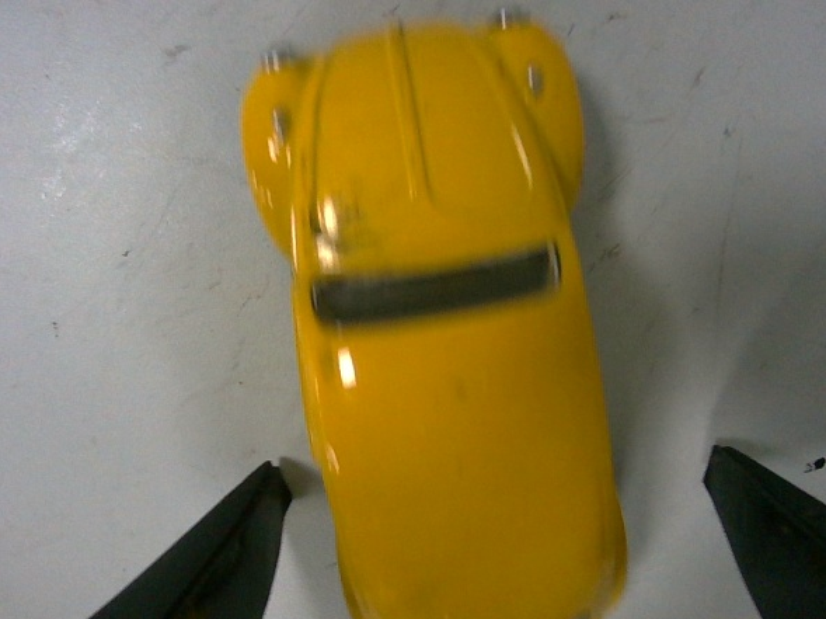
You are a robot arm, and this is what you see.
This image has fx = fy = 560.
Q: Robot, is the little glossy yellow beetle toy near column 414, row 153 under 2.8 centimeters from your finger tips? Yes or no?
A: No
